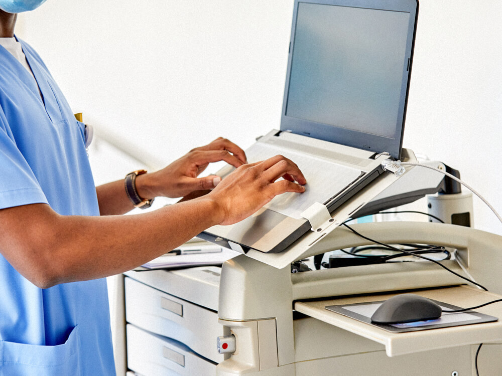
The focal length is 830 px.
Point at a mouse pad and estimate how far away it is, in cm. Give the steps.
Location: (412, 326)
Endpoints: (325, 307), (496, 320)
Size in the image = √((496 − 325)² + (320 − 307)²) = 171 px
True size ≈ 26.1 cm
Distance = focal length × true size ÷ size in the image = 830 × 26.1 ÷ 171 = 126.7 cm
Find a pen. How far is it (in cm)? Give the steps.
Location: (201, 250)
Endpoints: (180, 251), (221, 249)
Size in the image = √((221 − 180)² + (251 − 249)²) = 41 px
True size ≈ 9.0 cm
Distance = focal length × true size ÷ size in the image = 830 × 9.0 ÷ 41 = 182.2 cm
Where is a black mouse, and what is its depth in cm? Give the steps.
Location: (406, 310)
Endpoints: (373, 314), (440, 307)
Size in the image = √((440 − 373)² + (314 − 307)²) = 67 px
True size ≈ 10.0 cm
Distance = focal length × true size ÷ size in the image = 830 × 10.0 ÷ 67 = 123.9 cm
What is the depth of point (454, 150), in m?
2.09
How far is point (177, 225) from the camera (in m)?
1.30
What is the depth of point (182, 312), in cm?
164.4
